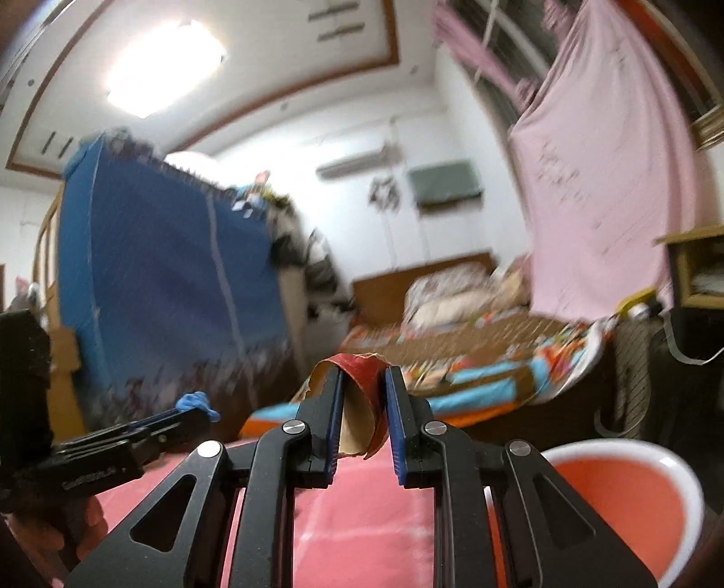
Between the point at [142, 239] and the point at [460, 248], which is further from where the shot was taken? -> The point at [460, 248]
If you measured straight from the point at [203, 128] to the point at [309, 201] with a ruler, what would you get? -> About 1.90 m
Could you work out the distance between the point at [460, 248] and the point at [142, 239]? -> About 2.62 m
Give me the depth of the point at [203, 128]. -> About 2.71 m
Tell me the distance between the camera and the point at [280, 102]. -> About 2.61 m
